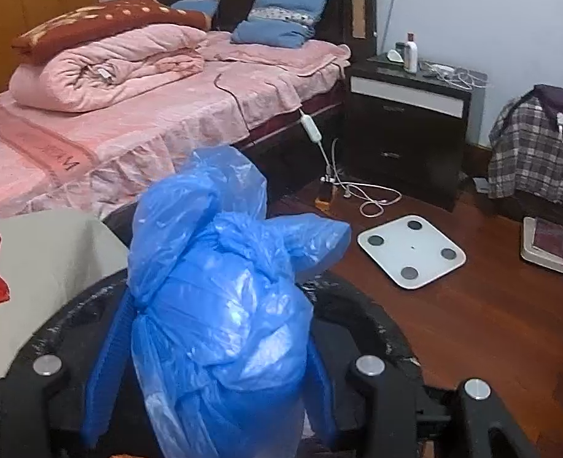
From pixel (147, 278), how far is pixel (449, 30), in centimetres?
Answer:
~164.6cm
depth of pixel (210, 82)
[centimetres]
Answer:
~124.5cm
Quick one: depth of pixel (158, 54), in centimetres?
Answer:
~123.0cm
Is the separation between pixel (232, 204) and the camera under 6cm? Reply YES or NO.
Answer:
NO
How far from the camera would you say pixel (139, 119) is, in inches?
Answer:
~39.2in
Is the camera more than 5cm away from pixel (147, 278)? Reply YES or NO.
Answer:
YES
